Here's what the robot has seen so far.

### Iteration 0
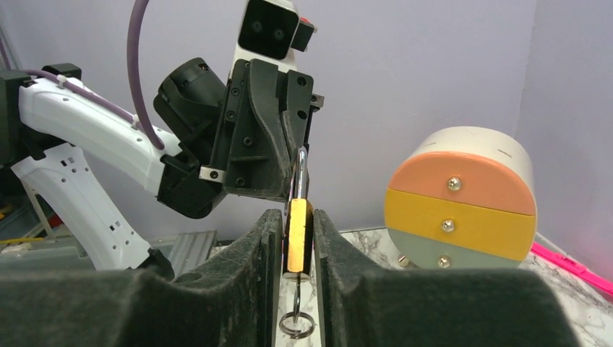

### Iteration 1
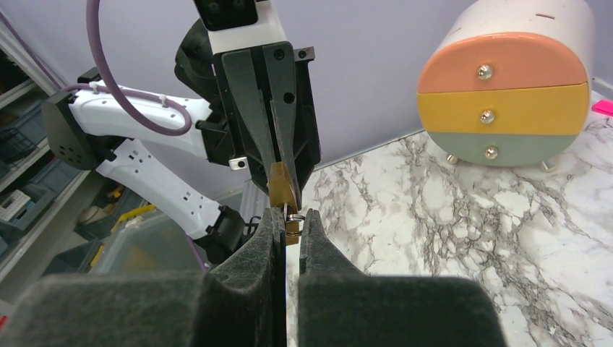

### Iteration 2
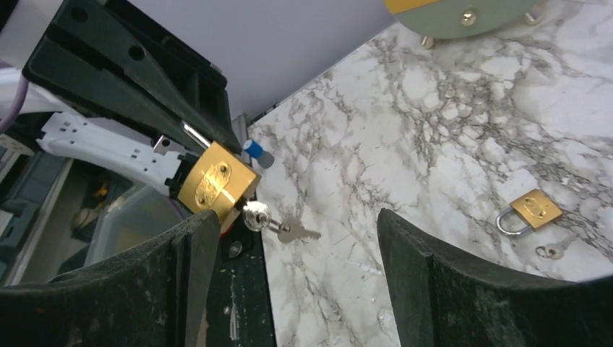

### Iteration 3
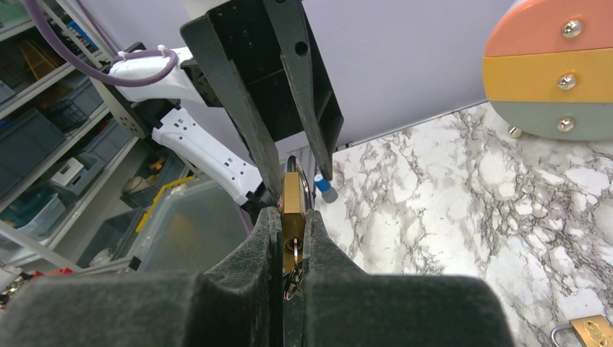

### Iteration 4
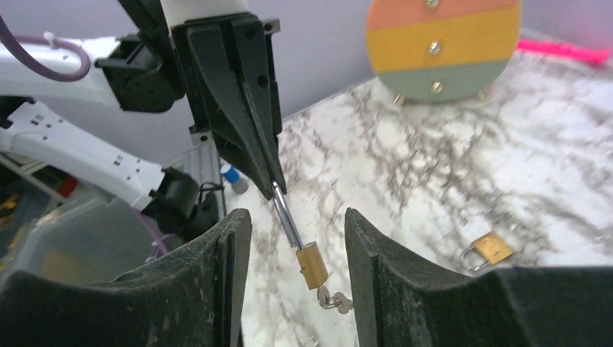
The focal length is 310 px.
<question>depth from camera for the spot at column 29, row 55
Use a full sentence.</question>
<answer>Seen from the camera, the spot at column 29, row 55 lies at a depth of 29.9 centimeters.</answer>
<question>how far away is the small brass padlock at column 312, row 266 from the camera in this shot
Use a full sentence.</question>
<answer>The distance between the camera and the small brass padlock at column 312, row 266 comes out to 19.6 centimeters.</answer>
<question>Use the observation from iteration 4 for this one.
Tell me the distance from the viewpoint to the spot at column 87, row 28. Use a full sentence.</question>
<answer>From the look of it, the spot at column 87, row 28 is 57.4 centimeters from the camera.</answer>
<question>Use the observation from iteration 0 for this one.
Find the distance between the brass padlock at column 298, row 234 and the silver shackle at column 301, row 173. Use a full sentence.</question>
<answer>The actual distance between the brass padlock at column 298, row 234 and the silver shackle at column 301, row 173 is close to 4.2 centimeters.</answer>
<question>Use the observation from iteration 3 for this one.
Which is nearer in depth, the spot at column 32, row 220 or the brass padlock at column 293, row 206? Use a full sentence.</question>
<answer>Between the spot at column 32, row 220 and the brass padlock at column 293, row 206, the one more in the foreground is the brass padlock at column 293, row 206.</answer>
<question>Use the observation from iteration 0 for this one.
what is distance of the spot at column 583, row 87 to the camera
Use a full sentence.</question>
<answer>The photo places the spot at column 583, row 87 at a depth of 56.0 centimeters.</answer>
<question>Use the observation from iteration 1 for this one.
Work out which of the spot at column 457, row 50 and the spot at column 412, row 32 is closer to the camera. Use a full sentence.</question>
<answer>Of the spot at column 457, row 50 and the spot at column 412, row 32, the camera is closer to the spot at column 457, row 50.</answer>
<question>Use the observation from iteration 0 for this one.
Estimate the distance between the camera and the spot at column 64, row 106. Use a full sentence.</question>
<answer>Relative to the camera, the spot at column 64, row 106 sits at a depth of 33.6 centimeters.</answer>
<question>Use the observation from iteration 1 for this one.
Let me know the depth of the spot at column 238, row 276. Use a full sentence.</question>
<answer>The z-distance from the camera to the spot at column 238, row 276 is 7.4 centimeters.</answer>
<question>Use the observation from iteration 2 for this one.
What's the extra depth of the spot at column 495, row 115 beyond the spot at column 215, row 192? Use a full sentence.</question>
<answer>Depth-wise, the spot at column 495, row 115 exceeds the spot at column 215, row 192 by 26.5 centimeters.</answer>
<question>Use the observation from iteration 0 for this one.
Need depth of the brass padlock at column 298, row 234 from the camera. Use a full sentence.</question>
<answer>The depth at the brass padlock at column 298, row 234 is 12.7 centimeters.</answer>
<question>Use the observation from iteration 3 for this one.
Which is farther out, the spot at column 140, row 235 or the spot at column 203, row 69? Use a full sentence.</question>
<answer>Looking at the spot at column 140, row 235 and the spot at column 203, row 69, the one further back is the spot at column 140, row 235.</answer>
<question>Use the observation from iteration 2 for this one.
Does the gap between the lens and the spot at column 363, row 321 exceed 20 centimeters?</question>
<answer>Yes.</answer>
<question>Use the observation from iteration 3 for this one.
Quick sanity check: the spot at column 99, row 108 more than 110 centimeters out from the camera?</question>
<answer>Yes.</answer>
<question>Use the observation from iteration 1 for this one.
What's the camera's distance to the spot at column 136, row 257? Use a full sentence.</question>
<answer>The z-distance from the camera to the spot at column 136, row 257 is 84.4 centimeters.</answer>
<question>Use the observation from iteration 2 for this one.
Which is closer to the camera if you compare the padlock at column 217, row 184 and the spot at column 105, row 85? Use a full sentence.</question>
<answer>Between the padlock at column 217, row 184 and the spot at column 105, row 85, the one closer to the camera is the padlock at column 217, row 184.</answer>
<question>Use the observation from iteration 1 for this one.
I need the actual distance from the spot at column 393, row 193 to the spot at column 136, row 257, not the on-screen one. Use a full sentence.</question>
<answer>The Euclidean distance from the spot at column 393, row 193 to the spot at column 136, row 257 measures 69.6 centimeters.</answer>
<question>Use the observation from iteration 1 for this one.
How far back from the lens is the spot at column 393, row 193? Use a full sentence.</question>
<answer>The spot at column 393, row 193 appears at a camera distance of 62.9 centimeters.</answer>
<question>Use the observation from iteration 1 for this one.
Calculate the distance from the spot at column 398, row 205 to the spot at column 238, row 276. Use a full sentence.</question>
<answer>In the real scene, the spot at column 398, row 205 and the spot at column 238, row 276 are separated by 56.2 centimeters, point to point.</answer>
